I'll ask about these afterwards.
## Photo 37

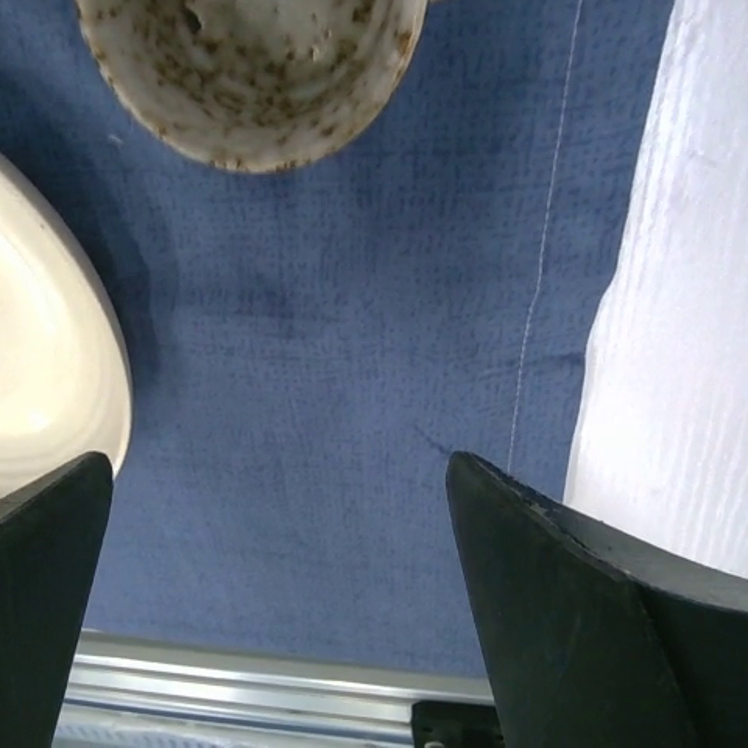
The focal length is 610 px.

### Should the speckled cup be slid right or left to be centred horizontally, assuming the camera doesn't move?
Right

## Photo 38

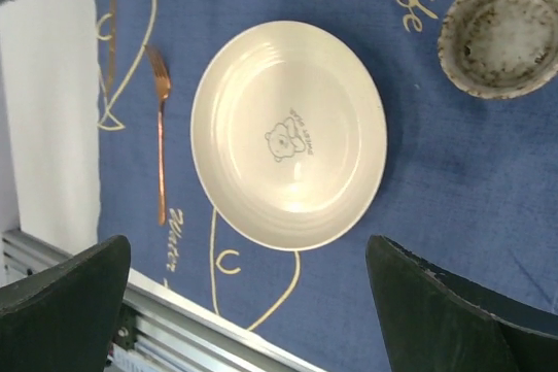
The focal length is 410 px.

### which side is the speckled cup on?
Right

